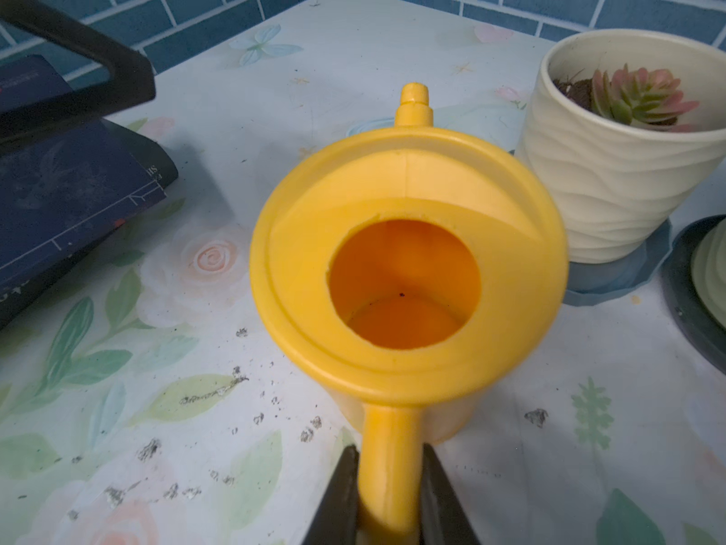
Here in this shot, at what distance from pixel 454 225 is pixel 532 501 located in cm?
14.6

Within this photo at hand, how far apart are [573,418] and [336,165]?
18.1 cm

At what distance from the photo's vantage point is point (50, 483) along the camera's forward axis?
0.180m

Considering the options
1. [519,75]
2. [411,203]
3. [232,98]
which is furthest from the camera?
[232,98]

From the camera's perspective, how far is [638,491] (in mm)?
145

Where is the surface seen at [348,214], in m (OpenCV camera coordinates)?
(-0.004, -0.017, 0.099)

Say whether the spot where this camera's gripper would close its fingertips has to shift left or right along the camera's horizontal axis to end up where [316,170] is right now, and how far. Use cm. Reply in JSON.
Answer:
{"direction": "left", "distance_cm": 2.1}

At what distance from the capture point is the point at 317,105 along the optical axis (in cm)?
36.6

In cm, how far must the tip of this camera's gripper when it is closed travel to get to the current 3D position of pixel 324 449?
9.2

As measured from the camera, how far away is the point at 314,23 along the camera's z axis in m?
0.494

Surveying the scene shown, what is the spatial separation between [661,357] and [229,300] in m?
0.289

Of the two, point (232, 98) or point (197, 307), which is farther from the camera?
point (232, 98)

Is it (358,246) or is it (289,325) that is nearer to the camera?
(289,325)

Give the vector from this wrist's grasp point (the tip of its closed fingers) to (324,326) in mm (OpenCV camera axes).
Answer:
(-15, -41, -17)

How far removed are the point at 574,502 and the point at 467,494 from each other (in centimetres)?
5.4

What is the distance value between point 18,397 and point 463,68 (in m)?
0.501

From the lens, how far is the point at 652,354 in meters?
0.179

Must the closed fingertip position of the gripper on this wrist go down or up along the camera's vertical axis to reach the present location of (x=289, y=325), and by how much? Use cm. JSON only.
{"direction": "up", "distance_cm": 4.1}

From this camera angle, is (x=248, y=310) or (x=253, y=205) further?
(x=253, y=205)

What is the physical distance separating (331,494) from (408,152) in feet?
0.309

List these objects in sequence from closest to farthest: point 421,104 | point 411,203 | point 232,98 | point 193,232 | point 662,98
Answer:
point 411,203, point 421,104, point 662,98, point 193,232, point 232,98

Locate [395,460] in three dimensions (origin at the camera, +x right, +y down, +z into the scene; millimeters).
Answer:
(8, 40, 68)

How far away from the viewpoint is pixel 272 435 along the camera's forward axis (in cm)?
17.9

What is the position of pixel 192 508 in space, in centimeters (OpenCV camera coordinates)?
(-9.1, 11.7, 16.4)

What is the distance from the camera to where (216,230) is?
0.271 meters

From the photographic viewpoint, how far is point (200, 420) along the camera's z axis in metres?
0.188

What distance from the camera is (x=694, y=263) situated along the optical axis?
0.190 m
